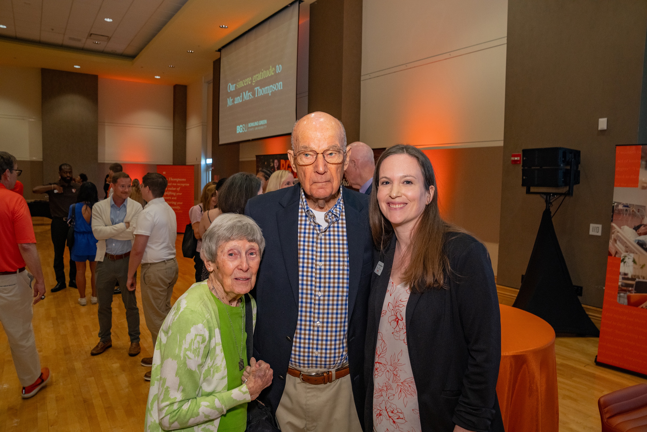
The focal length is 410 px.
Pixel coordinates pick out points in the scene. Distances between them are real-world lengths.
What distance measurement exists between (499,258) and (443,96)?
2451 mm

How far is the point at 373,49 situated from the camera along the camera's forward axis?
7.03m

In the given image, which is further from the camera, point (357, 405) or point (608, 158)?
point (608, 158)

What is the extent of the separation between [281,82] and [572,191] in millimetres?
5404

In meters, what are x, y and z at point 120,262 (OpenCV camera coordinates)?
(-2.01, 0.46, 4.01)

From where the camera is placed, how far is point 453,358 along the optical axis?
1340 mm

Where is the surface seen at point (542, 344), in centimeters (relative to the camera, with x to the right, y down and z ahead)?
(110, 65, 204)

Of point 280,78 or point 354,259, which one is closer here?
point 354,259

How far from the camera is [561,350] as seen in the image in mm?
4211

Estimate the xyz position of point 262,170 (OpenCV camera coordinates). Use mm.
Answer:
(-916, -682, 6047)

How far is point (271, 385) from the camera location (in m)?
1.61

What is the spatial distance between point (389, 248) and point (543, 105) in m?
4.38

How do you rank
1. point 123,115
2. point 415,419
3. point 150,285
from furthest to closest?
point 123,115, point 150,285, point 415,419

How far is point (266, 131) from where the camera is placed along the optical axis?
853 centimetres

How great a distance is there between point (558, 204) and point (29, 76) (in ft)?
51.2

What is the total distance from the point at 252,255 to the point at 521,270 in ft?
15.6

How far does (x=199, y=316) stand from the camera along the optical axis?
53.5 inches

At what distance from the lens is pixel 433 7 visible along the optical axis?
6000 mm

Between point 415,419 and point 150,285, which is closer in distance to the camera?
point 415,419

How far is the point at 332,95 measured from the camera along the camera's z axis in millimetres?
7168

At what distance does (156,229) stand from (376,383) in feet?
8.83

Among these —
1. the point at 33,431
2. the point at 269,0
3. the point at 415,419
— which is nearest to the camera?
the point at 415,419

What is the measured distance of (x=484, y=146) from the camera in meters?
5.53
